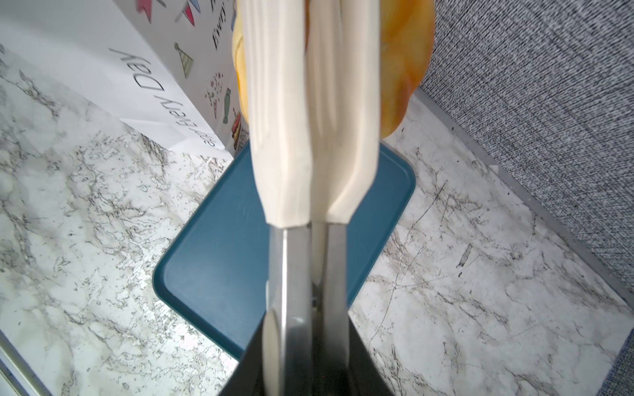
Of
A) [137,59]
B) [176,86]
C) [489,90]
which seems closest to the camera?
[137,59]

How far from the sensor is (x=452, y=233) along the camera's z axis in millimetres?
377

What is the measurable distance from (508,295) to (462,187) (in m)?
0.181

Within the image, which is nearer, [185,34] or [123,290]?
[185,34]

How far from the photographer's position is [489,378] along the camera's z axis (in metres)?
0.346

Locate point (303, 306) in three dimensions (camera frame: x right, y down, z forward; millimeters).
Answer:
(-1, 27, 55)

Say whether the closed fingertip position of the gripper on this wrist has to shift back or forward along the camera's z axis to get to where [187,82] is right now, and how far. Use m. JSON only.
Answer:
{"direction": "forward", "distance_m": 0.090}

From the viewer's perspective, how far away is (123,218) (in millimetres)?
342

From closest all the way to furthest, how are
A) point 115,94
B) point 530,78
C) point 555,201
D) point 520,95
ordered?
point 115,94, point 530,78, point 520,95, point 555,201

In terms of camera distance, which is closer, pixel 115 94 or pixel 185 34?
pixel 185 34

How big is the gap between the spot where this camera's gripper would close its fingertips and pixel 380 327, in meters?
0.314

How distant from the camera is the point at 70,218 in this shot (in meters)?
0.336

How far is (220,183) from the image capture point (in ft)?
1.155

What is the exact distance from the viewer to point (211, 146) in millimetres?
315

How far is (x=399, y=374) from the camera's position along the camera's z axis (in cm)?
33.7

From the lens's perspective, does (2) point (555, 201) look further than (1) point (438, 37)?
Yes

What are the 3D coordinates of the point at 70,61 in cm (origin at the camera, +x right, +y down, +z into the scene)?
(-17.6, -8.9, 16.4)

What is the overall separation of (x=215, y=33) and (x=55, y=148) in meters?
0.349

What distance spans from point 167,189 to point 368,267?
337 millimetres

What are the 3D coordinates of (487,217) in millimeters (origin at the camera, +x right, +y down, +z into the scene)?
(315, 45, 386)

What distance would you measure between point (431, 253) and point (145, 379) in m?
0.464

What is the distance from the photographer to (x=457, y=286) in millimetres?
364

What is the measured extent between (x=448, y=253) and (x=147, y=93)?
45.2 cm

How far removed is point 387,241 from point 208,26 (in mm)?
338

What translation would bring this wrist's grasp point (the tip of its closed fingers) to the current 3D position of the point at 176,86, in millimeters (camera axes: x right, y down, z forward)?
(-103, -127, 82)

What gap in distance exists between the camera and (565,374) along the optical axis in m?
0.356

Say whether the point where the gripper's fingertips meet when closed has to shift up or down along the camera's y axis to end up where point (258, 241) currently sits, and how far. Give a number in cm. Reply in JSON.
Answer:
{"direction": "down", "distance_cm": 2.4}
